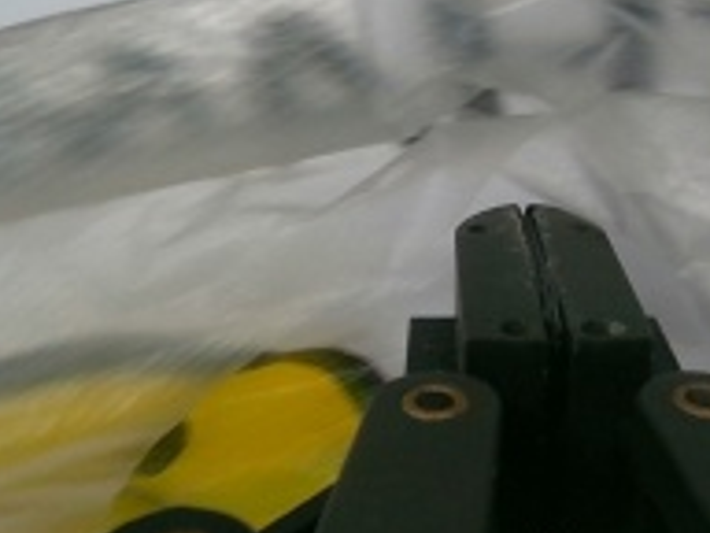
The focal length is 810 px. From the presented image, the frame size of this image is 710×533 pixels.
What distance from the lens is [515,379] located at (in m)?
0.079

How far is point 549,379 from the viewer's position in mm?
80

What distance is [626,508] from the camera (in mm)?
77

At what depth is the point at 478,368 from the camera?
0.080 m

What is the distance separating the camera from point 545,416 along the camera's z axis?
8.0cm

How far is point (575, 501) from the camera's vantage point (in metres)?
0.079

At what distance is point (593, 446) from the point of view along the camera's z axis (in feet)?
0.255
